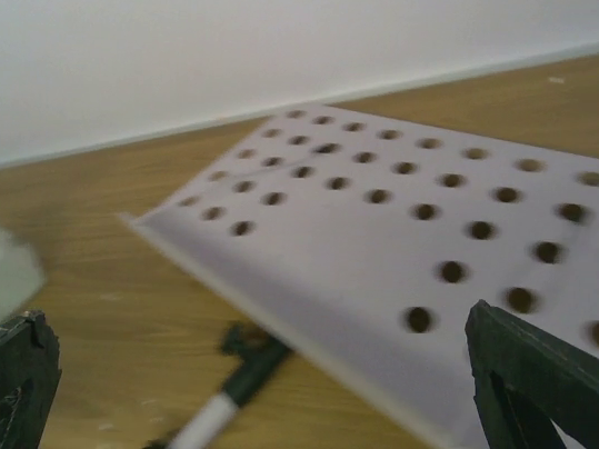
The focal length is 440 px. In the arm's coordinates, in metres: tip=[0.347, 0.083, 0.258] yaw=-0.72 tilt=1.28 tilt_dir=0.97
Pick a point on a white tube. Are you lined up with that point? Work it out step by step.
White tube: pixel (220, 409)
Spot straight below the gripper: below the image
Offset right in the image ~ -0.127 m
Offset up in the image ~ 0.071 m
Image right, in the arm's axes = (cos(yaw), sin(yaw)) = (cos(-0.72), sin(-0.72)) = (0.752, -0.659)
Image up, in the arm's axes = (-sin(yaw), cos(yaw)) = (0.659, 0.752)
Move = offset right * image right + offset up * image up = -0.127 * (0.752, -0.659) + 0.071 * (0.659, 0.752) = (-0.049, 0.137) m
Goal = tip + move = (0.347, 0.083) + (-0.049, 0.137) = (0.298, 0.220) m
Length of the move = sqrt((-0.049)**2 + 0.137**2) = 0.145 m
Lined up (within 0.02 m)? 0.145 >= 0.02, so no
